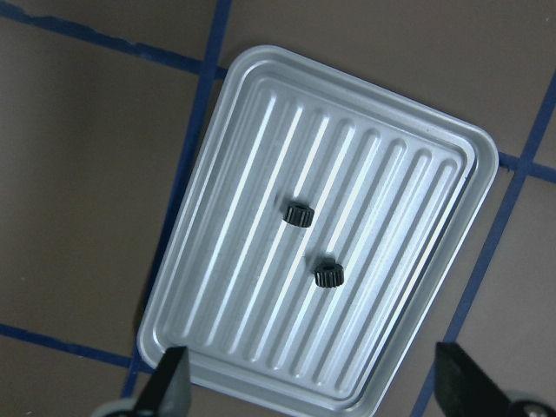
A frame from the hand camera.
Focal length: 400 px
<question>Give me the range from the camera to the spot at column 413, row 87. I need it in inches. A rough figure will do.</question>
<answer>Maybe 11 inches.</answer>
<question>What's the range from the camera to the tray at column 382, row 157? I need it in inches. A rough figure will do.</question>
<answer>Around 11 inches.</answer>
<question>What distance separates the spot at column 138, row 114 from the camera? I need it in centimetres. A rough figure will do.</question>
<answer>Estimated at 29 centimetres.</answer>
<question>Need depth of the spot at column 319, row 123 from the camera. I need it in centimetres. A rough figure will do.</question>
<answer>The camera is 29 centimetres from the spot at column 319, row 123.</answer>
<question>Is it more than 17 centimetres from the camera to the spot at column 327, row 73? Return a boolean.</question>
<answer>True</answer>
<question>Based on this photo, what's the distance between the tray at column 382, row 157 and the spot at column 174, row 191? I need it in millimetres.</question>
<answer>I'd say 155 millimetres.</answer>
